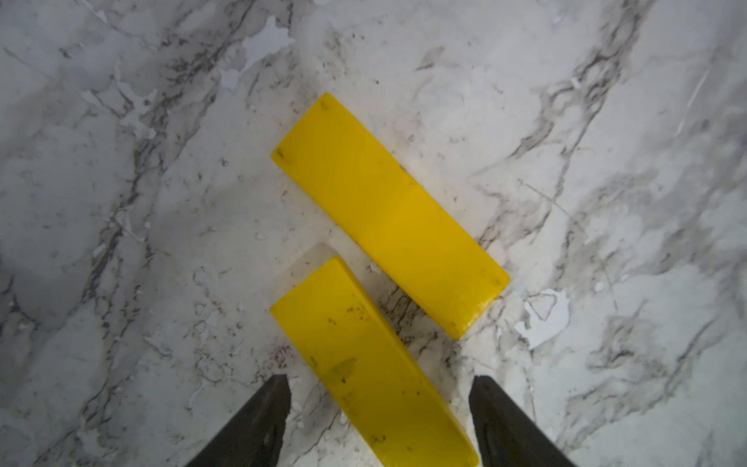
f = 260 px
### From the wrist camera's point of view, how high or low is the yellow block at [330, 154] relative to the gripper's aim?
Move 2.8 in up.

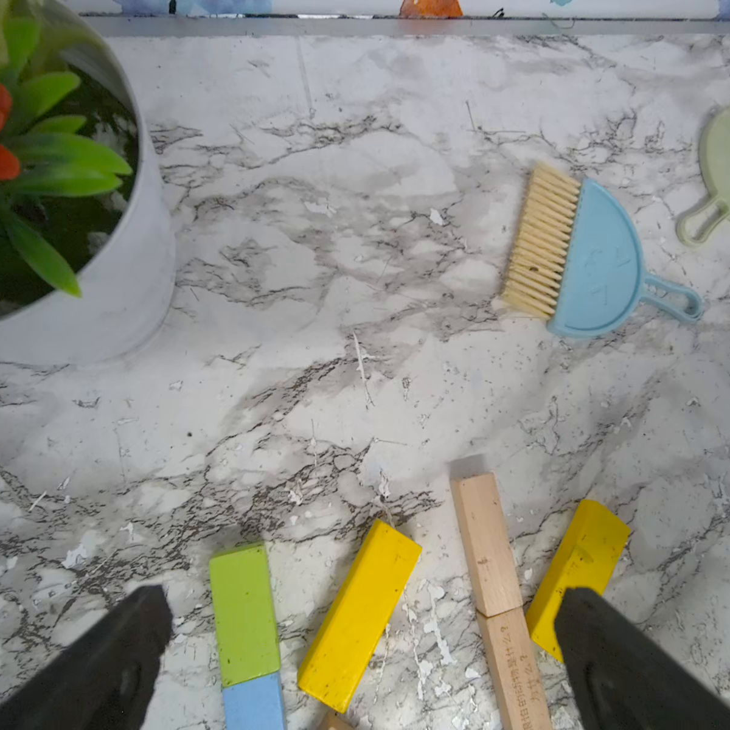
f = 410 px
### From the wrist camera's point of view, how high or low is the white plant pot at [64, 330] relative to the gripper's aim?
Move 1.3 in up.

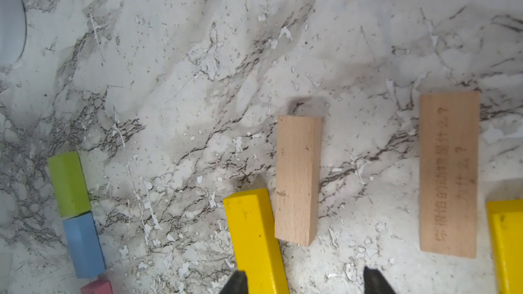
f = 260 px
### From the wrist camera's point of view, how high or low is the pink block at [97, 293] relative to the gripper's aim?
Move 6.0 in down.

